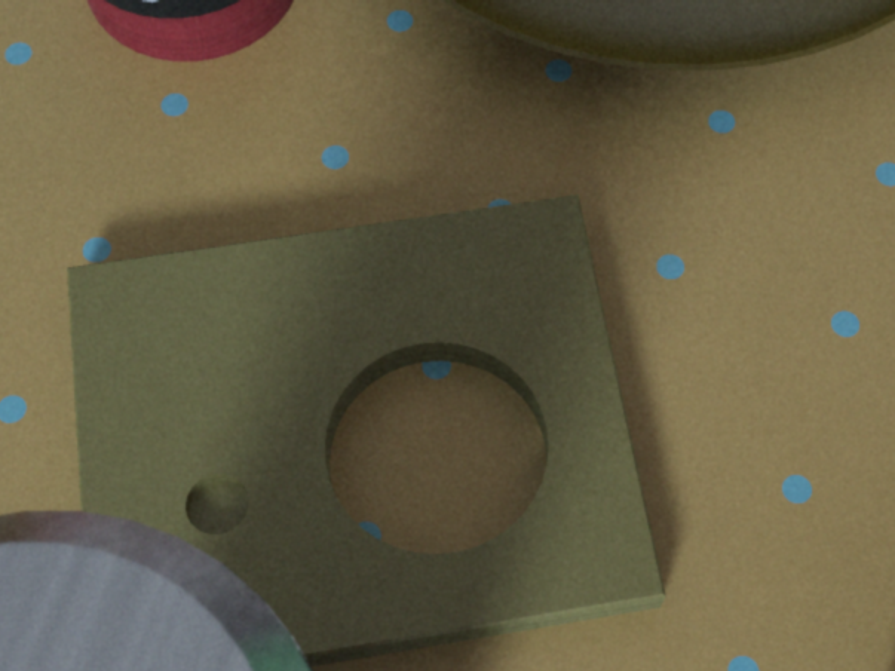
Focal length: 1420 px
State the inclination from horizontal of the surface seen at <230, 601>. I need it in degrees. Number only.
45
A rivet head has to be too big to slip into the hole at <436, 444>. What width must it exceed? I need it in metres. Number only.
0.040
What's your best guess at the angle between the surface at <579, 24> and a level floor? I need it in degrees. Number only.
24
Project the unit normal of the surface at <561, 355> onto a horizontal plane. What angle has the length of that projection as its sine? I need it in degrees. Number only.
0
